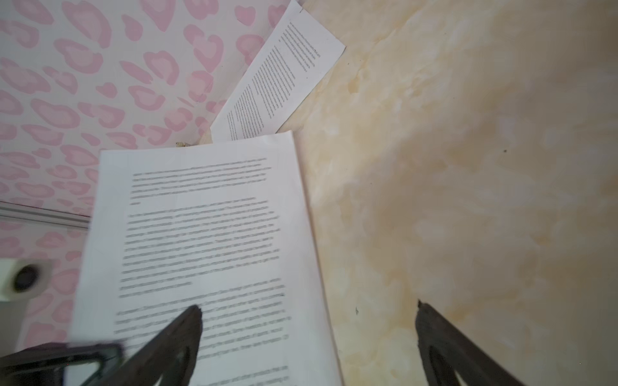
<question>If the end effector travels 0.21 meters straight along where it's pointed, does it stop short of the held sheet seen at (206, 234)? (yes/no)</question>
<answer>No.</answer>
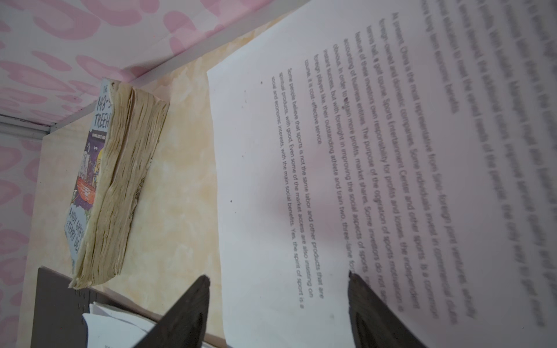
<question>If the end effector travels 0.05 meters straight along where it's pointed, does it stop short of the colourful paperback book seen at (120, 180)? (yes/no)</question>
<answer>Yes.</answer>
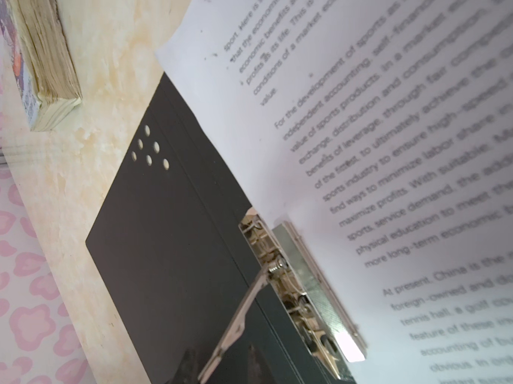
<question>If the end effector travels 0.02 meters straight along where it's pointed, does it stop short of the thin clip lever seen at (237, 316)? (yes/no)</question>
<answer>Yes.</answer>
